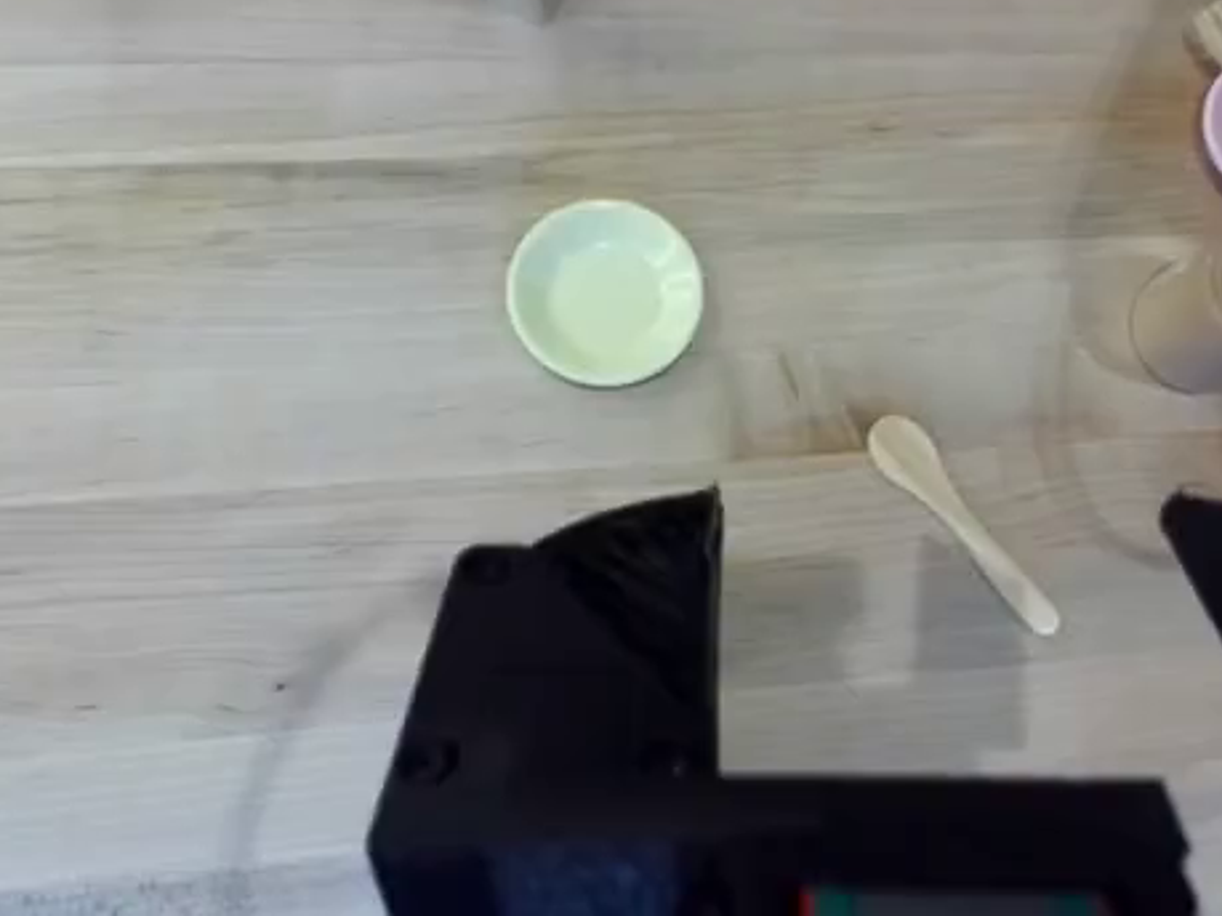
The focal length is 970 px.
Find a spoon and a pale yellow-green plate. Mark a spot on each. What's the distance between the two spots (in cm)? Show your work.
Spoon: at (898, 440), depth: about 40.4 cm
Pale yellow-green plate: at (608, 280), depth: about 40.5 cm
Gap in the image plane: about 13.8 cm
Depth gap = 40.5 - 40.4 = 0.1 cm
Straight-line distance = sqrt(gap in the image plane^2 + depth gap^2) = sqrt(13.8^2 + 0.1^2) = 13.8 cm
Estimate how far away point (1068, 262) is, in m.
0.434
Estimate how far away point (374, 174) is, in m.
0.407
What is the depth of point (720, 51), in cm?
43.5
